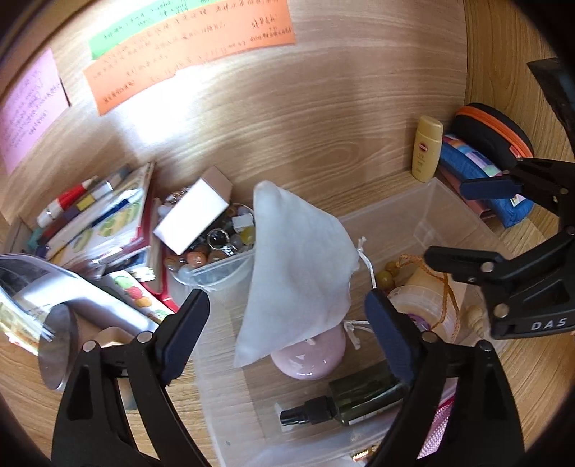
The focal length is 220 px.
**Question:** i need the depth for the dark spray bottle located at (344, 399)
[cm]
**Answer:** 11.4

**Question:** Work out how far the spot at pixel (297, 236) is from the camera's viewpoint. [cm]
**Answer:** 12.0

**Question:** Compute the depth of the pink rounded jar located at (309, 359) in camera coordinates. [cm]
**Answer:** 14.1

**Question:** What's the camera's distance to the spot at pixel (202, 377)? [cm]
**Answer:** 17.4

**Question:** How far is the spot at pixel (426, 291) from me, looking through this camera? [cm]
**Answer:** 12.5

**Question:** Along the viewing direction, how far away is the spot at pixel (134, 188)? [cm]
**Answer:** 14.7

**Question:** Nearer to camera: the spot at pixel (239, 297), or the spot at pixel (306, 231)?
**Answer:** spot at pixel (306, 231)

